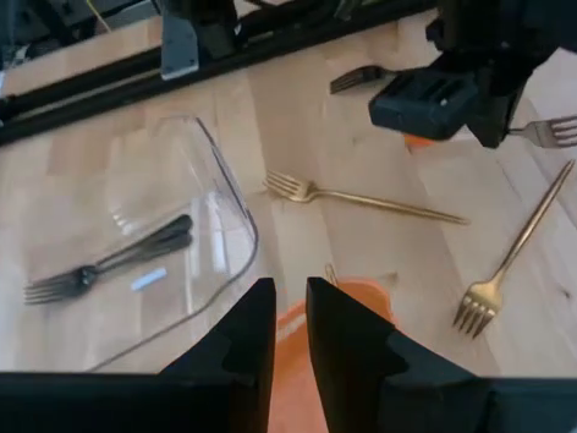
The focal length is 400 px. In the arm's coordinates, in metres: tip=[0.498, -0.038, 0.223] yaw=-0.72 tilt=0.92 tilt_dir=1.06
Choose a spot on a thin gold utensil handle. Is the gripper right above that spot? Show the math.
Thin gold utensil handle: at (529, 228)
Going straight down, the gripper lands at: (347, 401)
Error right in the image ≈ 0.158 m
Error up in the image ≈ 0.119 m
Image right, in the arm's axes = (cos(yaw), sin(yaw)) = (cos(-0.72), sin(-0.72)) = (0.752, -0.659)
Image up, in the arm's axes = (-sin(yaw), cos(yaw)) = (0.659, 0.752)
Move = error right × image right + error up × image up = 0.158 × (0.752, -0.659) + 0.119 × (0.659, 0.752) = (0.197, -0.015) m
Goal = tip + move = (0.498, -0.038) + (0.197, -0.015) = (0.695, -0.053) m
Length of the move = √(0.197² + (-0.015)²) = 0.198 m
Lined up (within 0.02 m)? 0.198 ≥ 0.02, so no
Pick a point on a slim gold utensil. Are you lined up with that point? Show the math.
Slim gold utensil: at (483, 299)
Going straight down, the gripper lands at: (347, 401)
Error right in the image ≈ 0.110 m
Error up in the image ≈ 0.066 m
Image right, in the arm's axes = (cos(yaw), sin(yaw)) = (cos(-0.72), sin(-0.72)) = (0.752, -0.659)
Image up, in the arm's axes = (-sin(yaw), cos(yaw)) = (0.659, 0.752)
Move = error right × image right + error up × image up = 0.110 × (0.752, -0.659) + 0.066 × (0.659, 0.752) = (0.126, -0.023) m
Goal = tip + move = (0.498, -0.038) + (0.126, -0.023) = (0.624, -0.061) m
Length of the move = √(0.126² + (-0.023)²) = 0.128 m
Lined up (within 0.02 m)? 0.128 ≥ 0.02, so no
